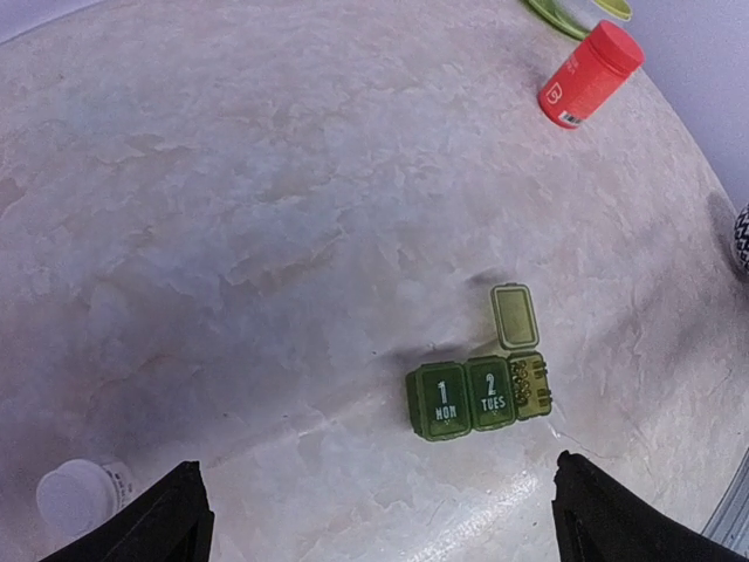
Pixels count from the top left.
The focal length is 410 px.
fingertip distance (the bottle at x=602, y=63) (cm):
35.3
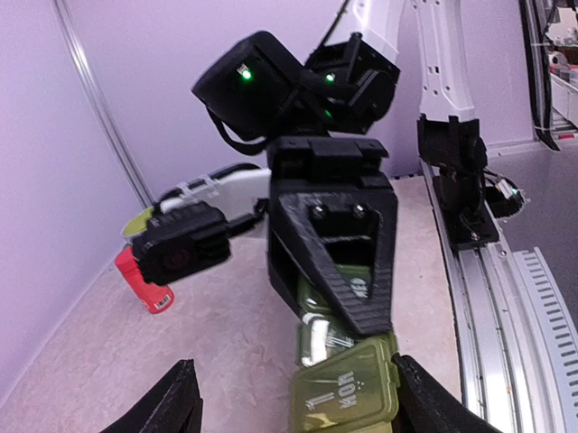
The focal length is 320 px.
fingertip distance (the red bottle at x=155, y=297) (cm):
42.7
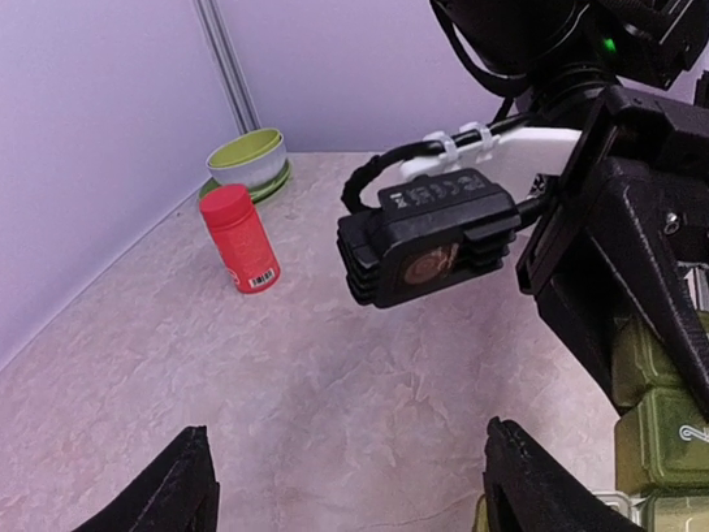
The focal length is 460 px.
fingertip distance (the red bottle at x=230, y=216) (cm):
35.9
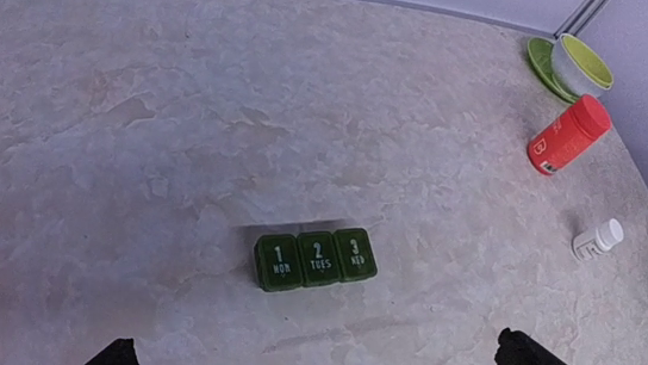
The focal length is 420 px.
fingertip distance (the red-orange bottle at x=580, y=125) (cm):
44.9
